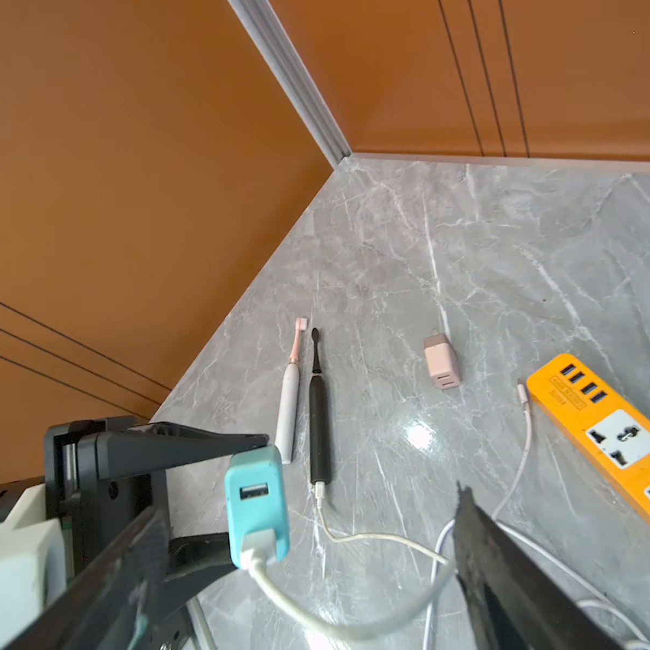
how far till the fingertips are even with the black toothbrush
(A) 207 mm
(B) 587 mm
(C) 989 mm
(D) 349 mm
D

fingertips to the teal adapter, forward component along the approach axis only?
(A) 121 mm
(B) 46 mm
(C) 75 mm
B

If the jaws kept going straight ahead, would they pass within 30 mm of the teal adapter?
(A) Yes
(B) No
B

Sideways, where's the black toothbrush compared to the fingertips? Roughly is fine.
4 mm right.

